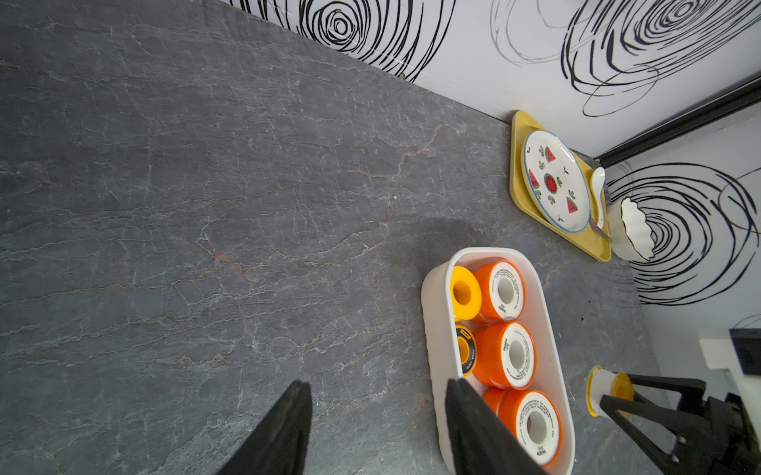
(1) fingertips to the yellow spool located at column 463, row 284 under 0.4 metres?
Solution: Yes
